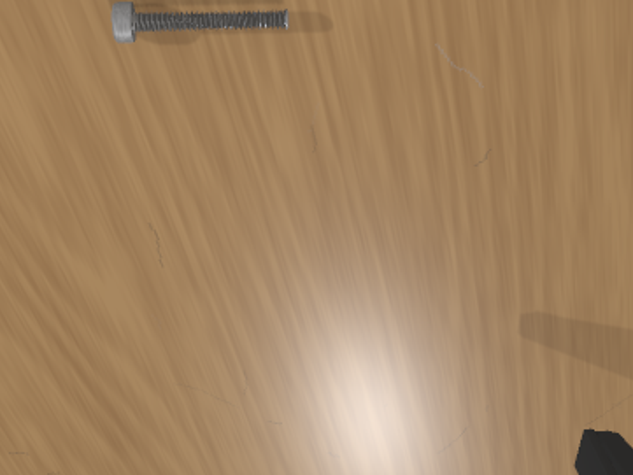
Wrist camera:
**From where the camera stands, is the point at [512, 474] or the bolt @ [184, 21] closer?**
The bolt @ [184, 21].

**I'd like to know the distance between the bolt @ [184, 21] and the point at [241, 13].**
Roughly 1.1 cm.

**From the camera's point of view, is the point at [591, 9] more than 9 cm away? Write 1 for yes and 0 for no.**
1

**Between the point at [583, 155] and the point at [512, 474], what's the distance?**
Roughly 10.8 cm.

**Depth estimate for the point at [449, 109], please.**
Roughly 15.4 cm.

